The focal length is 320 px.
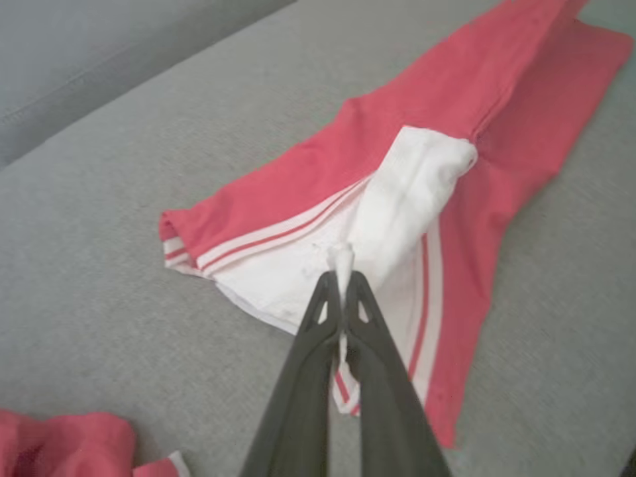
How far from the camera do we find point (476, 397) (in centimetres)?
16.7

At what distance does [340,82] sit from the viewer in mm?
282

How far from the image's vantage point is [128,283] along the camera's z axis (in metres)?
0.207

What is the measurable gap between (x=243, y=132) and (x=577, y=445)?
0.995 ft

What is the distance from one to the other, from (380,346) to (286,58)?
30.9cm

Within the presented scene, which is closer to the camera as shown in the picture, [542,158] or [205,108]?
[542,158]

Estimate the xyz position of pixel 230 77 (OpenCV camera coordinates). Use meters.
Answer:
(-0.080, -0.148, 0.308)

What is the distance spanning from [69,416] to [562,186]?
33.7 cm

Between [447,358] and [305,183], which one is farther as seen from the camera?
[305,183]

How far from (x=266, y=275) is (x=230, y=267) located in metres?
0.025

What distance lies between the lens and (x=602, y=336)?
0.182 meters

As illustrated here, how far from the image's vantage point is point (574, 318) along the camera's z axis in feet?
0.607

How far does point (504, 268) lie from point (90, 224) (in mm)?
282

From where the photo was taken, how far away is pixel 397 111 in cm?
23.4

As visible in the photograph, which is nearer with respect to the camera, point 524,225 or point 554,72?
point 524,225

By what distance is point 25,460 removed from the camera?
5.62 inches

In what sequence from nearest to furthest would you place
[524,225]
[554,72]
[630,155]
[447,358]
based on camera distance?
[447,358]
[524,225]
[630,155]
[554,72]

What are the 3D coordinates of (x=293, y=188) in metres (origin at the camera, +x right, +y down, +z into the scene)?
(-0.015, -0.032, 0.209)

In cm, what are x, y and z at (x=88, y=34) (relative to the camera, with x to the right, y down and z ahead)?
(-28.8, -25.6, 42.1)

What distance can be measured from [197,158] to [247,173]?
0.148ft

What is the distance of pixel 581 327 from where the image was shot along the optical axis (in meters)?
0.183

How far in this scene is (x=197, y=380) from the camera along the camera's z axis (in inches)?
6.92

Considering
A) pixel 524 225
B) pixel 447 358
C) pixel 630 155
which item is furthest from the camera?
pixel 630 155
